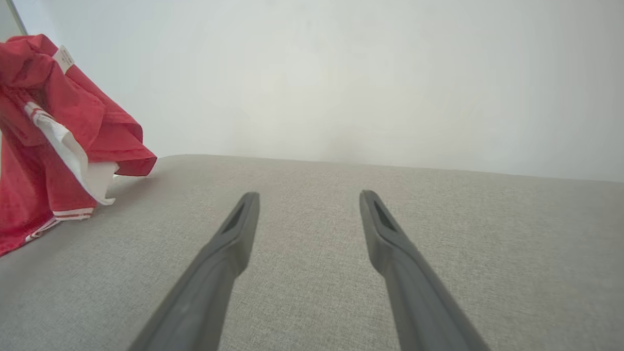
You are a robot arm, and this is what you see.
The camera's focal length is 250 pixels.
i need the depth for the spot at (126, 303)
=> roughly 0.229 metres
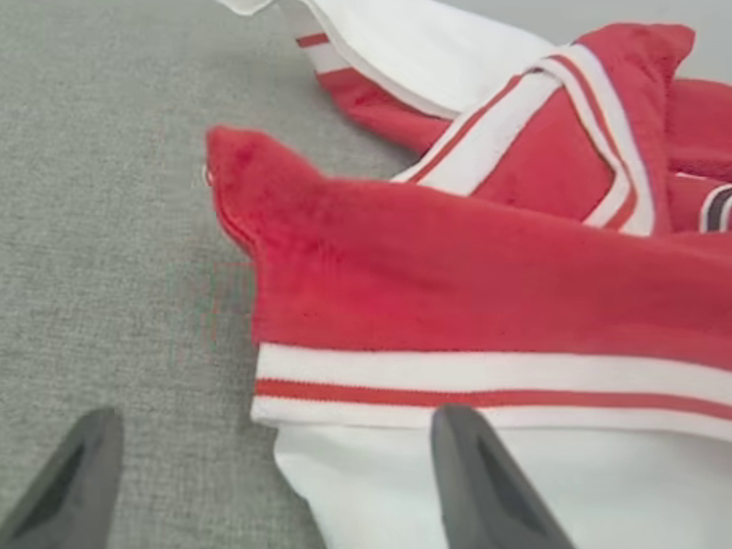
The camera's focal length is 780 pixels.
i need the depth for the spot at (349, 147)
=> roughly 0.274 metres
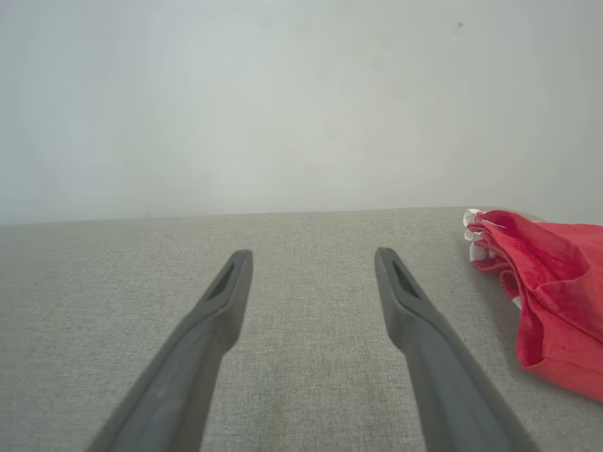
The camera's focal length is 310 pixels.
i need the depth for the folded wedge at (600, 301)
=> roughly 0.151 metres
